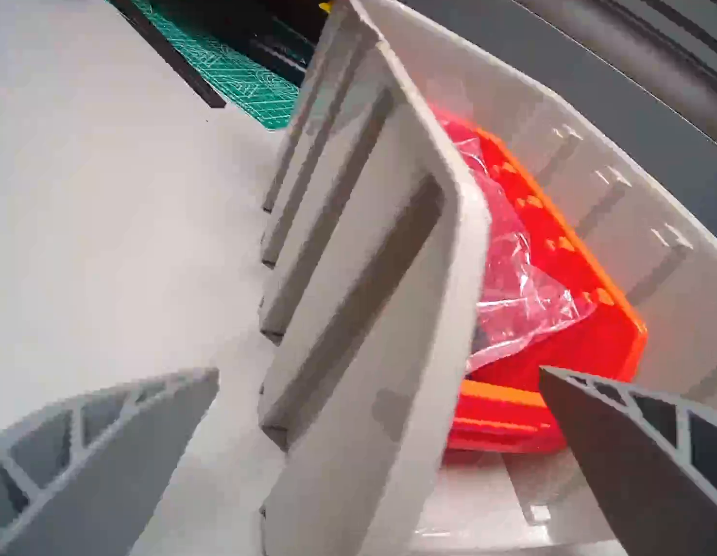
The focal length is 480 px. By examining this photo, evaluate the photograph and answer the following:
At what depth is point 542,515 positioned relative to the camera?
18.3 cm

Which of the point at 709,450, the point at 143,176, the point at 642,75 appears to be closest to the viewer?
the point at 709,450

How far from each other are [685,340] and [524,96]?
15.3cm

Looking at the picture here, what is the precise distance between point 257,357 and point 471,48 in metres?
0.172

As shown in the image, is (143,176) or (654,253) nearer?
(654,253)

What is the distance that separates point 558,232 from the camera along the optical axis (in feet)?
0.631

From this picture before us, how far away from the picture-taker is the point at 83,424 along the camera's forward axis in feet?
0.259

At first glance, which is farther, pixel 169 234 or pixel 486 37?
pixel 486 37

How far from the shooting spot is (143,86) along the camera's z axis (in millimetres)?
299

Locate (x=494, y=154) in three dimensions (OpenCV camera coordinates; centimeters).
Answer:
(6.7, -6.1, 22.7)

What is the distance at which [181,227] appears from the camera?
22.2 centimetres

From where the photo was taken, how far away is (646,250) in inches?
6.93

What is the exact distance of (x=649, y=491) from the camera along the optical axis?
6.9 cm

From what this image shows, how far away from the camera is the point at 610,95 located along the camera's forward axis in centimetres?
34.2

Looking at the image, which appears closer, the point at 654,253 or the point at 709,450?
the point at 709,450

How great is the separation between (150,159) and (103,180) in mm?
35

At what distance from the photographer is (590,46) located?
37.3 cm

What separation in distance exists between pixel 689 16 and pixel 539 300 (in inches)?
12.55

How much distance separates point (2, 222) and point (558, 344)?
224mm

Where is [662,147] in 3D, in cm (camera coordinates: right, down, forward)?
(23.8, -10.0, 33.7)

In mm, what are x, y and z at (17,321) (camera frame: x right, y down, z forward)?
(-114, 16, 151)

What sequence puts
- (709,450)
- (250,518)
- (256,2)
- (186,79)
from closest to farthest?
1. (709,450)
2. (250,518)
3. (186,79)
4. (256,2)

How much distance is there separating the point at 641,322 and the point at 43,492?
181 mm
